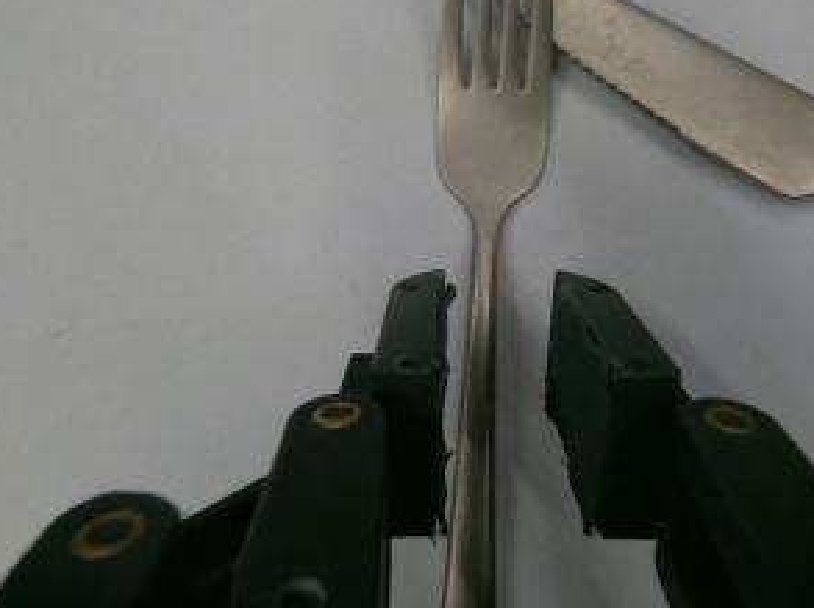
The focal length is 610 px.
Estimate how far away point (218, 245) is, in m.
0.130
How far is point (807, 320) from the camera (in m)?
0.121
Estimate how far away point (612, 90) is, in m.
0.128
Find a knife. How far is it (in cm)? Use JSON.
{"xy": [748, 117], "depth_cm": 12.3}
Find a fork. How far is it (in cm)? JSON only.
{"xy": [493, 104], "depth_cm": 12.8}
